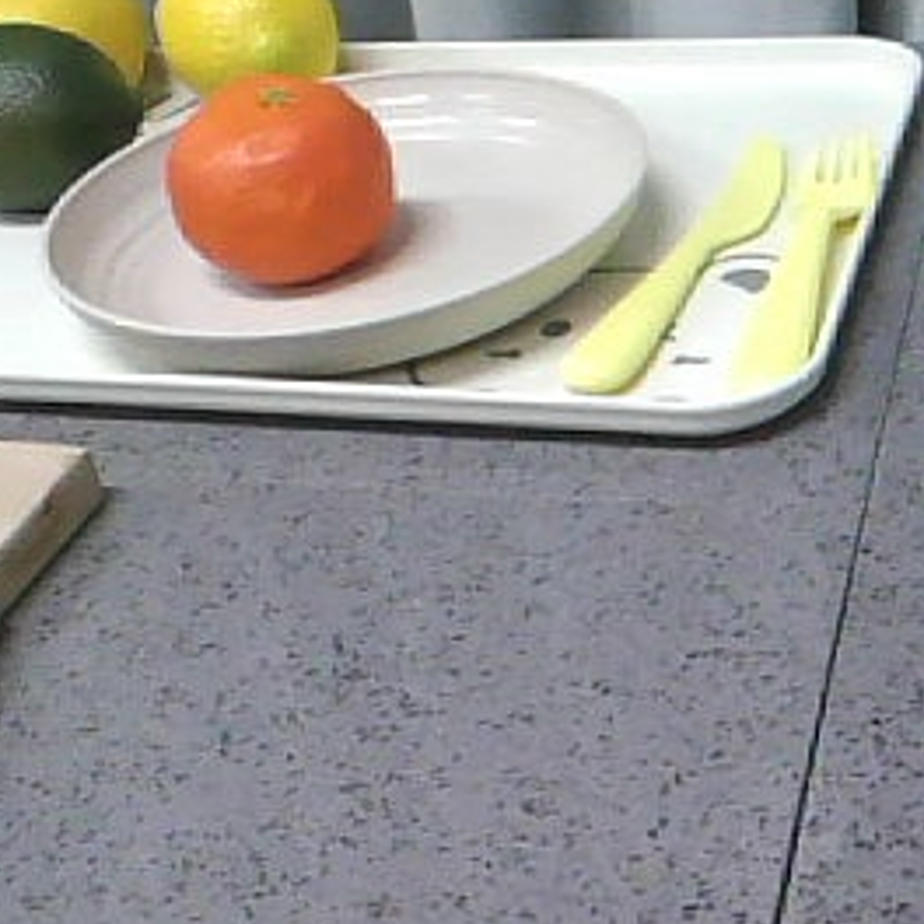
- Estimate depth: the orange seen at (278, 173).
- about 0.532 meters
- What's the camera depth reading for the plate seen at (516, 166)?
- about 0.617 meters
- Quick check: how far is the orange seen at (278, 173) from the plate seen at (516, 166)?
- about 0.113 meters
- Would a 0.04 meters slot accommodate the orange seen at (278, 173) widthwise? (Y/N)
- N
